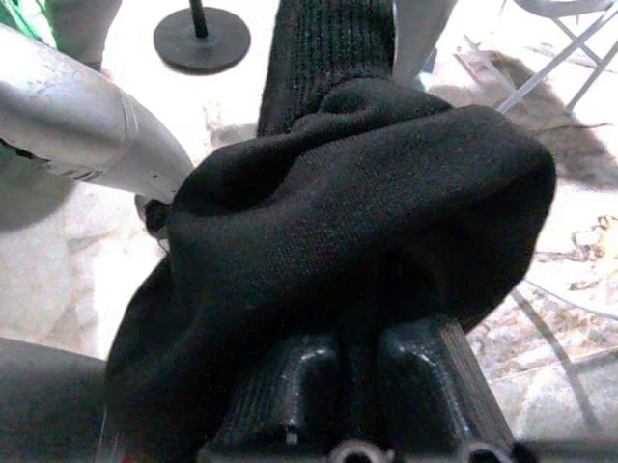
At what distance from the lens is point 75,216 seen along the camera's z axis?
89.4 cm

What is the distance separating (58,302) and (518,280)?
92.9 cm

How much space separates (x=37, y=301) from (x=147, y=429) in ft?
2.976

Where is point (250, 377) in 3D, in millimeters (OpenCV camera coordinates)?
(-9, 23, 60)

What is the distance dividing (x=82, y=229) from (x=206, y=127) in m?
0.379

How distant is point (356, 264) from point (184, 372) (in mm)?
37

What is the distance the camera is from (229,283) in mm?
65

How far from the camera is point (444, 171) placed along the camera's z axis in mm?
65

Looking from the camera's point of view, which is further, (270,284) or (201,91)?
(201,91)

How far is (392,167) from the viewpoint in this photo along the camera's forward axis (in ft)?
0.216

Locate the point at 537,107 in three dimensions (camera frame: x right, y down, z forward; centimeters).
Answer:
(66.1, -34.6, 112.9)

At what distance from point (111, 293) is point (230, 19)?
33.60 inches

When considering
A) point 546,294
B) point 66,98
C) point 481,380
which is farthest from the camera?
point 546,294

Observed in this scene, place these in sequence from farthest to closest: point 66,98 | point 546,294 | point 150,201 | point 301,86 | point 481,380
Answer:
point 546,294 → point 150,201 → point 66,98 → point 301,86 → point 481,380

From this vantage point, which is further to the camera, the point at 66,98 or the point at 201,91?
the point at 201,91

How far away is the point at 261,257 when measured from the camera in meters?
0.064

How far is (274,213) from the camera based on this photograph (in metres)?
0.068

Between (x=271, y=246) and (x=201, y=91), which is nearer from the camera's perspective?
(x=271, y=246)

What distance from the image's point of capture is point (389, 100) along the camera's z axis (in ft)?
0.260

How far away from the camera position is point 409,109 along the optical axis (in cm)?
7.7

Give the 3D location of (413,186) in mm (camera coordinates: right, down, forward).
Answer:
(17, -7, 65)

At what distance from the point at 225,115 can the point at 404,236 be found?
1.032 metres

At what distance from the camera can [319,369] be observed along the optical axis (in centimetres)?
6.0
